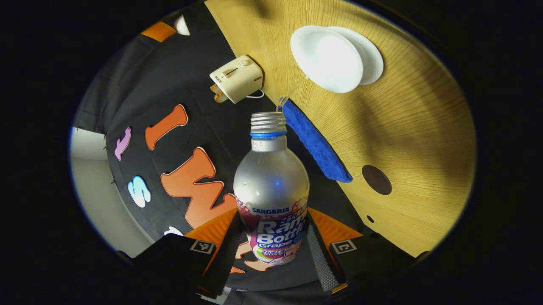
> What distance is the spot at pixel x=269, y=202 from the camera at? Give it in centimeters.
8.7 cm.
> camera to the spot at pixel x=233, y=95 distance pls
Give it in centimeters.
44.0 cm.
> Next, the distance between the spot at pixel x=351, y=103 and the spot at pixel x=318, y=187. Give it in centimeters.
41.8 cm.
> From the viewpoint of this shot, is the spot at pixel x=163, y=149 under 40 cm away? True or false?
False.
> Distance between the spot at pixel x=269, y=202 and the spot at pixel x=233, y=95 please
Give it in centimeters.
47.4 cm.
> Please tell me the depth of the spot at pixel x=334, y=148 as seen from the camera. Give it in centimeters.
31.5 cm.
